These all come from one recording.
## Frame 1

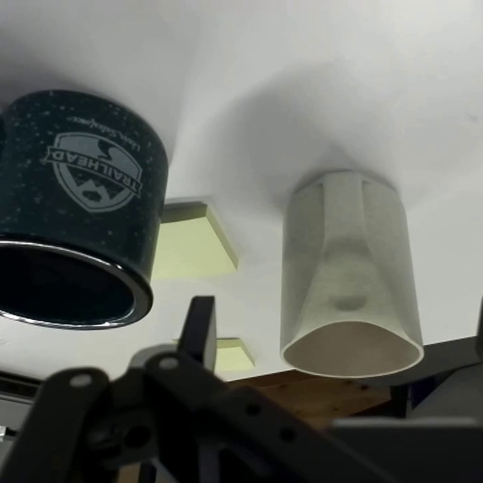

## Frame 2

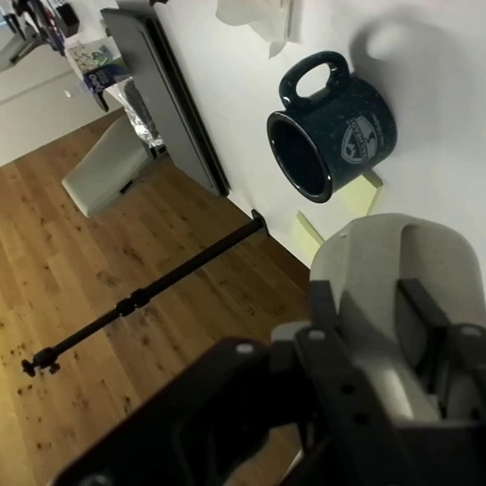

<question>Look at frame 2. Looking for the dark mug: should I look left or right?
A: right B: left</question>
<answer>A</answer>
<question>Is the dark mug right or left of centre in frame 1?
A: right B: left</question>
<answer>B</answer>
